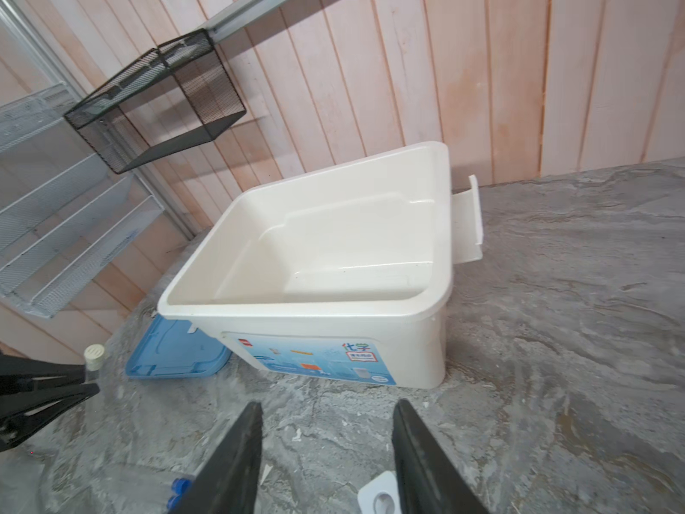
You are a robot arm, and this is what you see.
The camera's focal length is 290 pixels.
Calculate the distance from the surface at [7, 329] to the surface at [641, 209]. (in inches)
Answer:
43.3
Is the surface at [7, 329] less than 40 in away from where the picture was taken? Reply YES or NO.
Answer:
YES
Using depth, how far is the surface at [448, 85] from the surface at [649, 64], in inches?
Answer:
9.0
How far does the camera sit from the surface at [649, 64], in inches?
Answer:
14.7
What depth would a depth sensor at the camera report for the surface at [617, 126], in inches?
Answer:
16.6
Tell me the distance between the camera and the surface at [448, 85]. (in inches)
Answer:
17.6
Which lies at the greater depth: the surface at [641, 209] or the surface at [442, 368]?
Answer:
surface at [641, 209]
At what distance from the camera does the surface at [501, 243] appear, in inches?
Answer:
17.0
